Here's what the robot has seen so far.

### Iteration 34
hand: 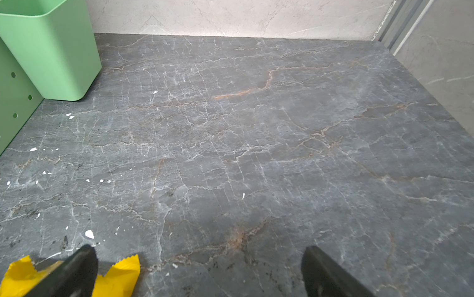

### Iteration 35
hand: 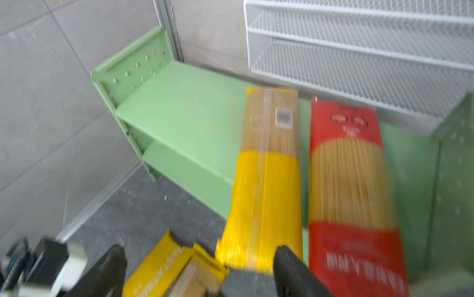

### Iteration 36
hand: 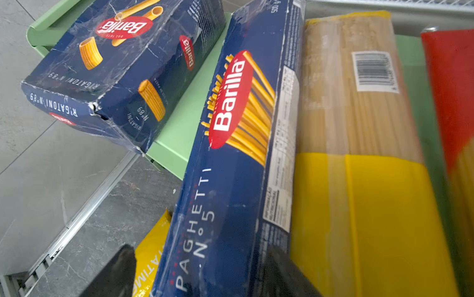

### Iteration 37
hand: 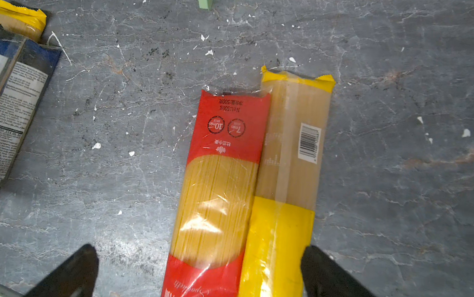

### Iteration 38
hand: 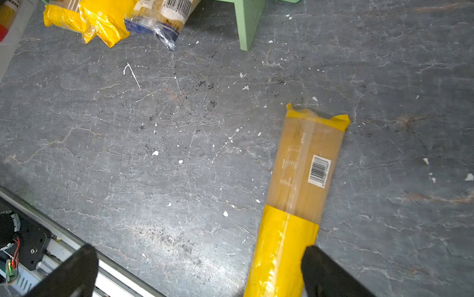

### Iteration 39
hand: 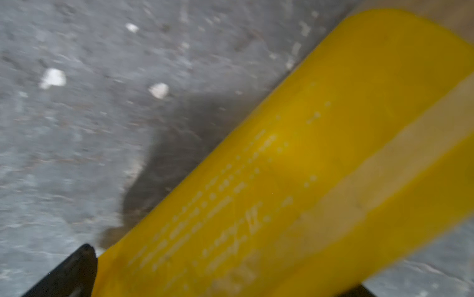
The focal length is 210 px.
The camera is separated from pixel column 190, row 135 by 3.7 in.
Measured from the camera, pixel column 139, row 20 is 3.2 in away.
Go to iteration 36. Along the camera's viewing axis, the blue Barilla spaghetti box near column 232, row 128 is 5.5 in out.
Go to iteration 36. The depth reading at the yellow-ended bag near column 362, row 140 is 5.6 in.
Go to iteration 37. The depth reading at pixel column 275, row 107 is 9.8 in.
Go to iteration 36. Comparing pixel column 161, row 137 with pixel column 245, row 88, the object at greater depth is pixel column 161, row 137.
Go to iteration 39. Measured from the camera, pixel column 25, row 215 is 4.0 in away.
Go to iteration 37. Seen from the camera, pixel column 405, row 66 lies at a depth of 11.7 in.
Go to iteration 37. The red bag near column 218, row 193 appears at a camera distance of 9.2 in.
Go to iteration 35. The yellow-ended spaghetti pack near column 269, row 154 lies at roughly 11.4 in from the camera.
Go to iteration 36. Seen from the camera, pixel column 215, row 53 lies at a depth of 9.7 in.
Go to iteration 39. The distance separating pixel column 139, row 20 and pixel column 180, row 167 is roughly 2.5 in.
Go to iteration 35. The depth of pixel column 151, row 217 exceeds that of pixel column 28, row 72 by 7.1 in.
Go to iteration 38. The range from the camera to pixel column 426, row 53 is 14.1 in.
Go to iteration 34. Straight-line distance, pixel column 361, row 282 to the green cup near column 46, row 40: 13.1 in.
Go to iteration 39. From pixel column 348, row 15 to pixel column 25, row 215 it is 7.0 in.
